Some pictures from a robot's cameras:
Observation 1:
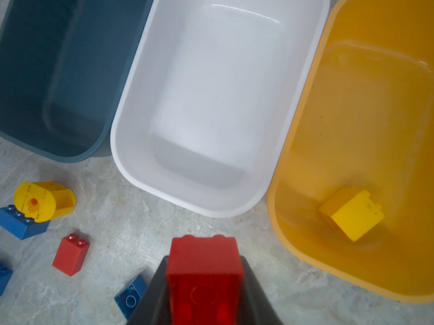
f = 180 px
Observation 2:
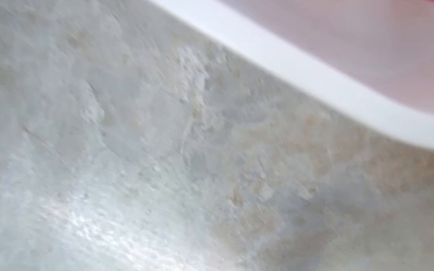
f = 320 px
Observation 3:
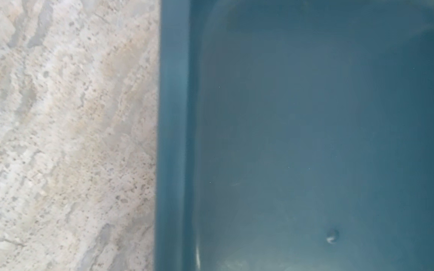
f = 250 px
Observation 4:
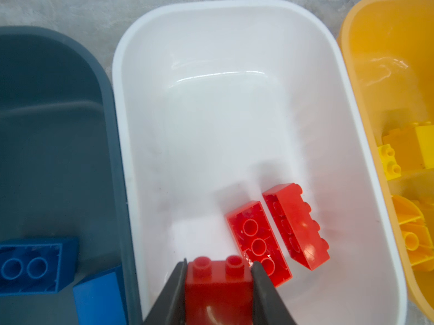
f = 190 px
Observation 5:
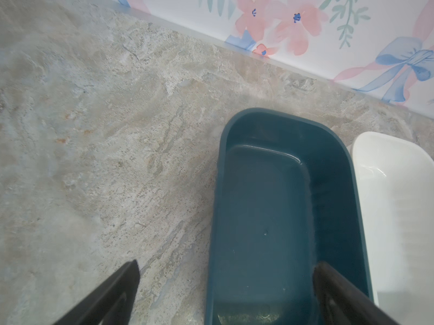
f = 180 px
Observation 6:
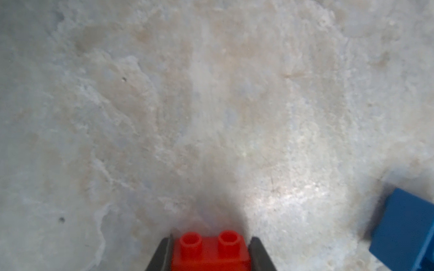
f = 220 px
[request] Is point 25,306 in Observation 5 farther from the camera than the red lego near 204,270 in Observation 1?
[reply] yes
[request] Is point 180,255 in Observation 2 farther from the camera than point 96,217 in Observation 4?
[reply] no
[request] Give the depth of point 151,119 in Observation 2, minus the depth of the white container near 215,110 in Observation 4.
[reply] -5.5 cm
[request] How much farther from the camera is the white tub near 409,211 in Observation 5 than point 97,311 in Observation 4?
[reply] 13.0 cm
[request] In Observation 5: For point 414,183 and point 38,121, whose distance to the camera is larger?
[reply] point 414,183
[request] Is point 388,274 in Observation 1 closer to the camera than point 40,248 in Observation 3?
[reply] no
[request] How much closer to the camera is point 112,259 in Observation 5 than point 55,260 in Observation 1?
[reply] 4.3 cm
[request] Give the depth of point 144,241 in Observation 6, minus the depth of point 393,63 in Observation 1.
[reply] -12.5 cm
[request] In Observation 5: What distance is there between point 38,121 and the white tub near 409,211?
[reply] 51.1 cm
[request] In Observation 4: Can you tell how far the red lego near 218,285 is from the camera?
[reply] 7.6 cm
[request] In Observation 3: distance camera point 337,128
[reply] 13.0 cm
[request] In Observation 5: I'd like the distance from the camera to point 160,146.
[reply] 23.2 cm
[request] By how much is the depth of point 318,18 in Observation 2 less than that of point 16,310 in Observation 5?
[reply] 4.5 cm
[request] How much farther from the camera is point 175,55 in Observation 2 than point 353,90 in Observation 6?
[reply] 3.0 cm
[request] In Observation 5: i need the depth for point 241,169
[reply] 24.2 cm
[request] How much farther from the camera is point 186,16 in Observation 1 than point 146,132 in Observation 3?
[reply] 11.9 cm
